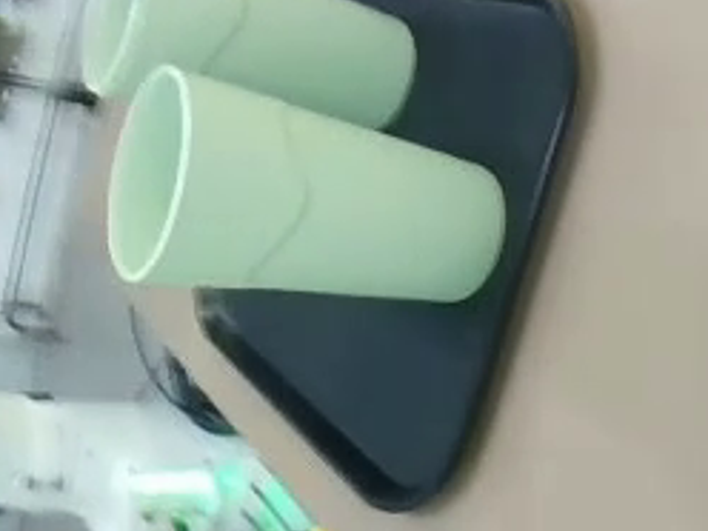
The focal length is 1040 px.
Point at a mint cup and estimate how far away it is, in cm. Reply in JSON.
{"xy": [238, 189], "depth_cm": 37.8}
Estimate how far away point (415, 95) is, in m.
0.531
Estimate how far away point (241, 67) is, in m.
0.481
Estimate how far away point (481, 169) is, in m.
0.468
